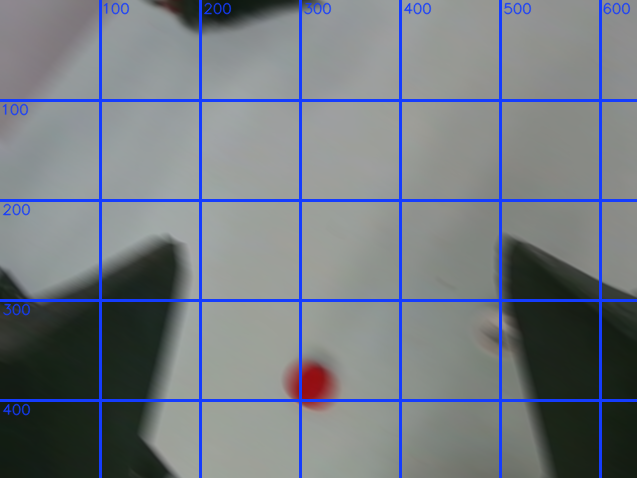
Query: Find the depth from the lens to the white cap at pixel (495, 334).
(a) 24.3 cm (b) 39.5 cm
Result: (b)
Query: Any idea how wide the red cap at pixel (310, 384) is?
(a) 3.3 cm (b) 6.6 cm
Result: (a)
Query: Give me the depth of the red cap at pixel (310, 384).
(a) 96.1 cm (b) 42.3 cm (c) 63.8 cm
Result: (b)
